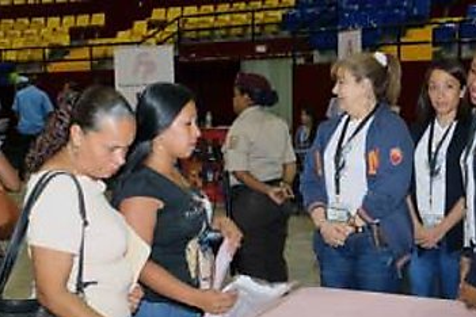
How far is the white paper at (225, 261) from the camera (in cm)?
291.2
